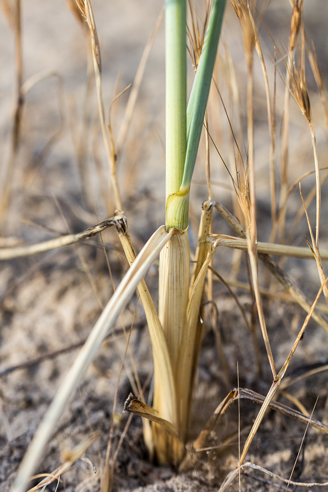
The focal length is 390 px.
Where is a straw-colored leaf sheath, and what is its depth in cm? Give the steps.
Pixel: (158, 346)
Edge pixels: (120, 216), (175, 424)
Apparent size = √((175 − 120)² + (424 − 216)²) = 215 px
Actual size ≈ 4.5 cm
Depth = focal length × actual size ÷ apparent size = 390 × 4.5 ÷ 215 = 8.2 cm
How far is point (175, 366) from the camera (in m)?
0.084
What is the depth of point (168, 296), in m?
0.077
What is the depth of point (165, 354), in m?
0.080
